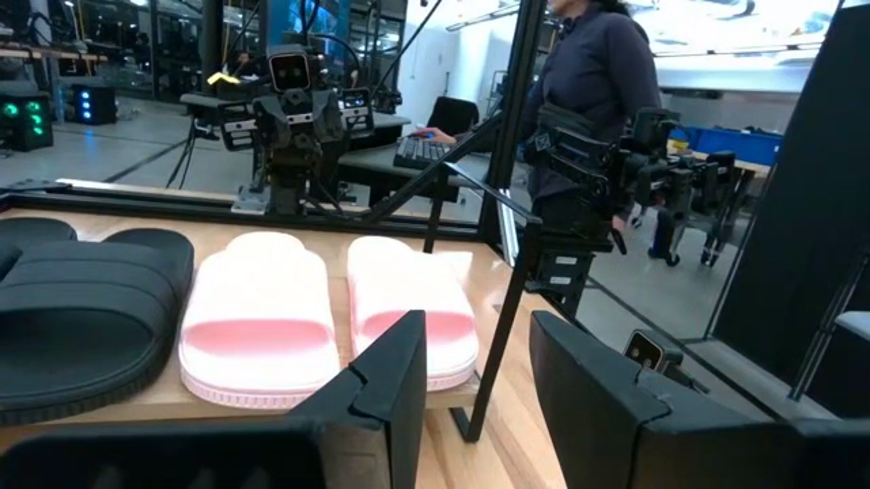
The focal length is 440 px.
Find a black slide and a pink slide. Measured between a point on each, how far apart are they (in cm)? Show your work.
Black slide: pixel (91, 294), depth ≈ 27.3 cm
Pink slide: pixel (258, 351), depth ≈ 29.3 cm
Difference across the image ≈ 10.6 cm
Depth difference = 29.3 - 27.3 = 2.0 cm
Distance = √(difference across the image² + depth difference²) = √(10.6² + 2.0²) = 10.8 cm
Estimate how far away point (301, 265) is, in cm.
36.9
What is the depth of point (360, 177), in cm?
106.5
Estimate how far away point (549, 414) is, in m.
0.09
